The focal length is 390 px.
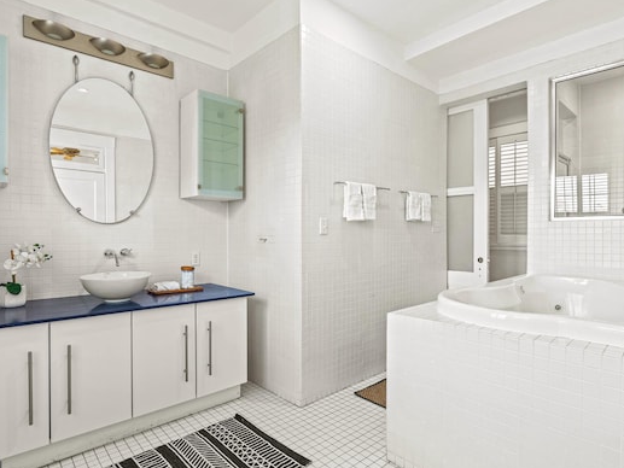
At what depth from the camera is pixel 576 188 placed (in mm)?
2822

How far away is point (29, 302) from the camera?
6.86 feet

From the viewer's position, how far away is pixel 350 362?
274cm

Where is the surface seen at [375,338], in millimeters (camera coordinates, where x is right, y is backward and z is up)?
(478, -2912, -785)

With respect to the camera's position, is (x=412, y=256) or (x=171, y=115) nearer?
(x=171, y=115)

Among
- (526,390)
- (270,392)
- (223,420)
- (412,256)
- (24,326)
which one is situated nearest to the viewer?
(526,390)

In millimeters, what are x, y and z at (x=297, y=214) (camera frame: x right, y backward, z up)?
(-94, -2437, 126)

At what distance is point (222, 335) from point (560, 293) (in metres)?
2.29

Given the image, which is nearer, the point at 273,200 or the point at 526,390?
the point at 526,390

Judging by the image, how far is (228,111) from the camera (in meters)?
2.77

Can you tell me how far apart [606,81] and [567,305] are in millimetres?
1572

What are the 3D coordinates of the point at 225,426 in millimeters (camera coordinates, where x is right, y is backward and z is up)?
(-488, -2153, -1077)

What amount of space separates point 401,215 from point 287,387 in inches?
62.4

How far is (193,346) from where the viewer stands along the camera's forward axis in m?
2.25

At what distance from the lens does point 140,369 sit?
80.6 inches

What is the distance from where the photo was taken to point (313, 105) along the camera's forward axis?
8.14 ft

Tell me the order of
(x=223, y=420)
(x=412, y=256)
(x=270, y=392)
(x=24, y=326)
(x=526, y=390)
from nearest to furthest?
(x=526, y=390) < (x=24, y=326) < (x=223, y=420) < (x=270, y=392) < (x=412, y=256)

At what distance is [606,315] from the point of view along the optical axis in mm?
2488

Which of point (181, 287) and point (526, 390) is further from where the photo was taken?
point (181, 287)

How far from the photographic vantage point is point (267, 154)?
2.68 m

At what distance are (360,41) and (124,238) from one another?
7.02 feet

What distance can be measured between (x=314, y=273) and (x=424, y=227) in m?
1.35

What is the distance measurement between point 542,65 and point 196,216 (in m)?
2.84
